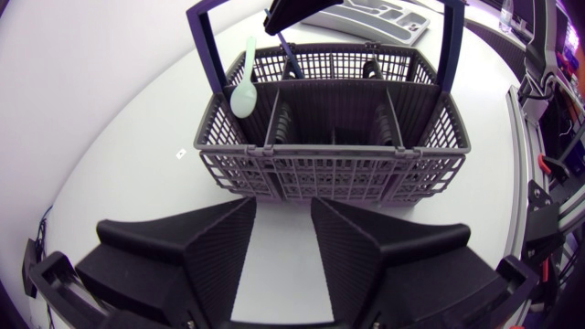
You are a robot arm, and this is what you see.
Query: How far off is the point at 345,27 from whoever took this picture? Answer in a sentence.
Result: Its depth is about 44.0 centimeters.
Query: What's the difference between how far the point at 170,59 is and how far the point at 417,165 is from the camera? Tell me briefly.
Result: Something like 41.0 centimeters.
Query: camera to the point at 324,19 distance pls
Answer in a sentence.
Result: I'd say 46.3 centimeters.
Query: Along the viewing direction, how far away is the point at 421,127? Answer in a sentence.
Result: I'd estimate 18.9 centimeters.
